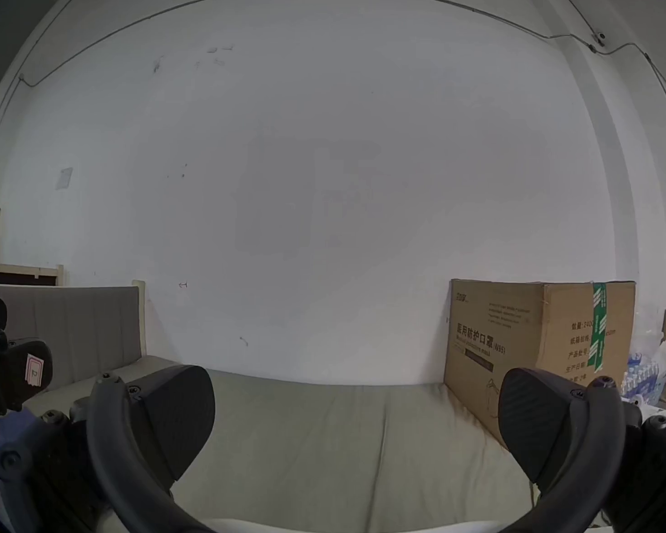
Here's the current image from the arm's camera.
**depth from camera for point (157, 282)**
113.3 cm

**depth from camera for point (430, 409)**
81.7 cm

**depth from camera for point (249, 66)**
114.6 cm

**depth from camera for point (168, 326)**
112.4 cm

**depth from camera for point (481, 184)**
105.6 cm

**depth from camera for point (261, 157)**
112.1 cm

